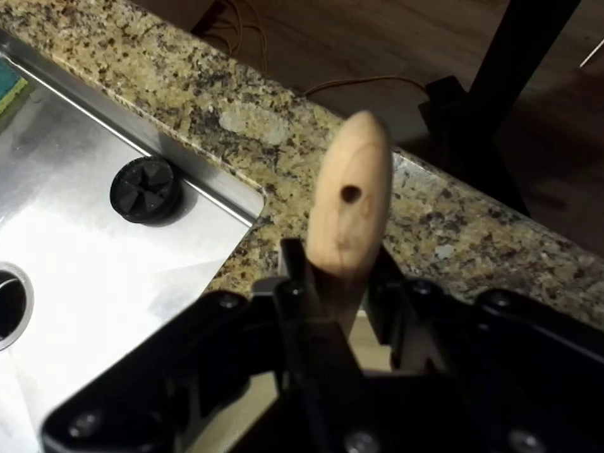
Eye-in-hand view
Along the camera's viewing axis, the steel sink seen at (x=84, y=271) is 564 millimeters out.
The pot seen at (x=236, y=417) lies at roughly 306 millimeters from the camera.
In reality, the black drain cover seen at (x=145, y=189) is 87 millimeters wide.
